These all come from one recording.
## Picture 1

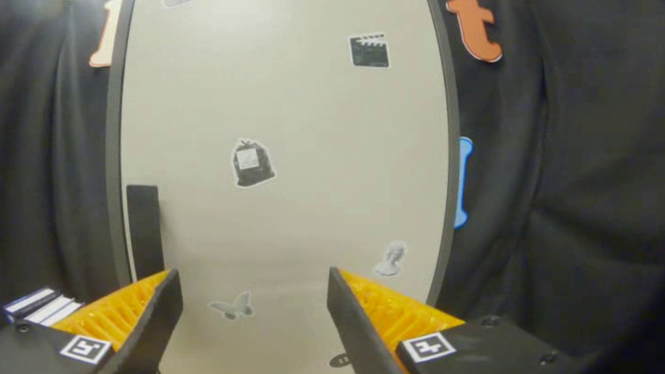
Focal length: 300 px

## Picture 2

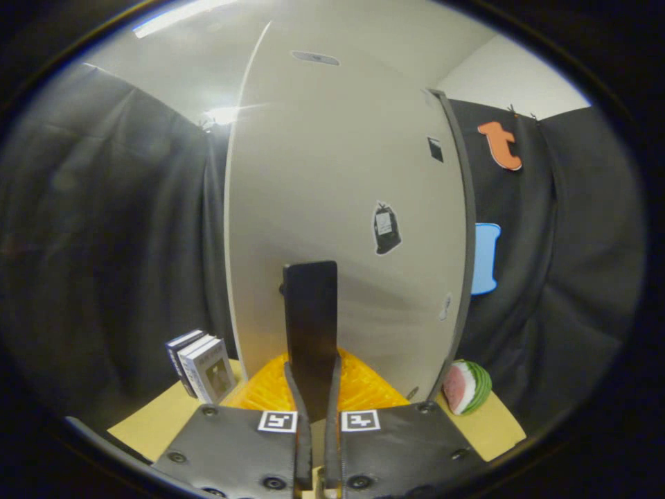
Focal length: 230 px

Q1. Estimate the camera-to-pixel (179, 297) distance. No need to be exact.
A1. 80cm

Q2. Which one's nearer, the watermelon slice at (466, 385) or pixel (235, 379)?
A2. the watermelon slice at (466, 385)

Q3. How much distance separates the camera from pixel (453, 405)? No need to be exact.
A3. 45cm

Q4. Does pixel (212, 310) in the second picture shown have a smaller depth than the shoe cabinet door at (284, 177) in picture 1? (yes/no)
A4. no

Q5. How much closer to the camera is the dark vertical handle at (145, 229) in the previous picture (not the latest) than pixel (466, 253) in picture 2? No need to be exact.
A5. 9cm

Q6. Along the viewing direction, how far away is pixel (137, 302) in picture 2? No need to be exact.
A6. 58cm

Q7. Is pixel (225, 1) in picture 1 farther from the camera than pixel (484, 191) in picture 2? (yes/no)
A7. no

